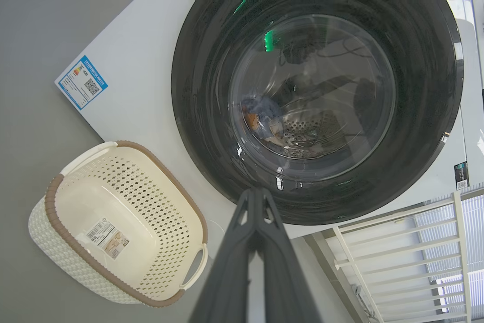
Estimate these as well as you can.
Does the cream basket fit in 7.9 inches of space side to side?
a: Yes
b: No
b
Depth check: which is nearer the camera, the cream basket or the white railing?
a: the cream basket
b: the white railing
a
